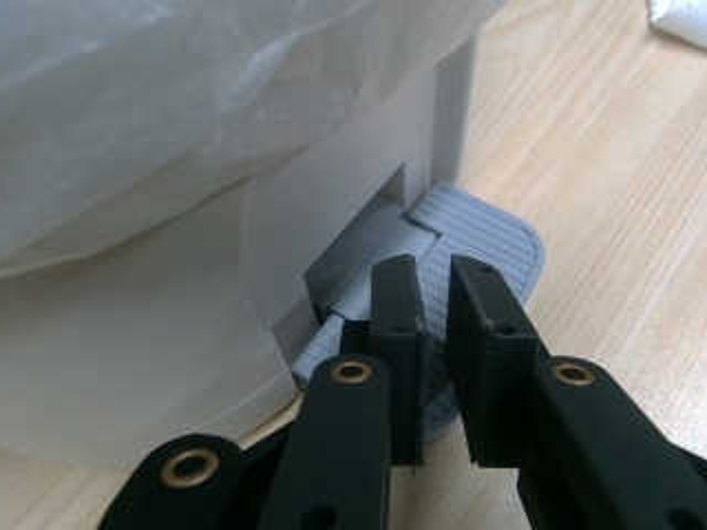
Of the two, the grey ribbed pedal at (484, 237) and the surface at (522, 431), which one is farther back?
The more distant is the grey ribbed pedal at (484, 237).

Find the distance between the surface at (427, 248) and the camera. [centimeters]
Roughly 11.4 cm from the viewpoint.

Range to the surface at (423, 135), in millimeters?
The depth is 102 mm.

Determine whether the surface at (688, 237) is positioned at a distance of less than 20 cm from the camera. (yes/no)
yes

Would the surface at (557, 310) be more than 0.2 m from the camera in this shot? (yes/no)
no

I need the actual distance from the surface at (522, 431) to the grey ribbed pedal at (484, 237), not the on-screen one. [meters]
Just about 0.054 m.

